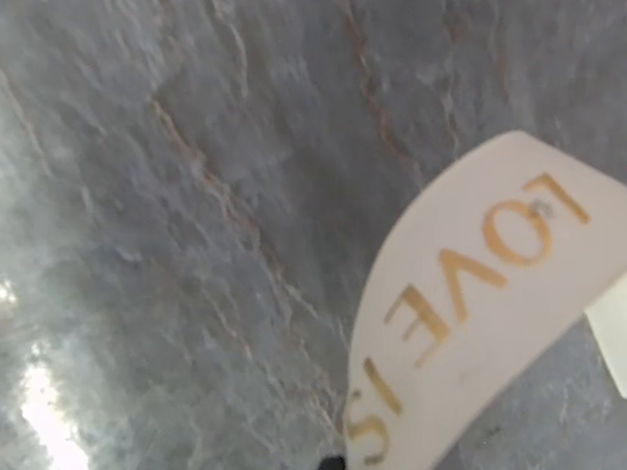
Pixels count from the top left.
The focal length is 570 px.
Query: How far away does point 140,419 sit from the point where this was shot? No need to be exact.
Result: 12 centimeters
Query: Along the viewing direction, how far away is point 328,305? No need to be exact.
Result: 12 centimeters
Query: Check whether the distance from the camera to point 69,46 exceeds 5.6 centimeters. Answer yes or no.
Result: yes
Query: depth from camera for point 16,409
No need to be exact.
Result: 11 centimeters
Query: Depth to point 92,227, please. No need to be exact.
Result: 10 centimeters
Query: What's the camera depth reading for point 438,69? No need to be exact.
Result: 10 centimeters
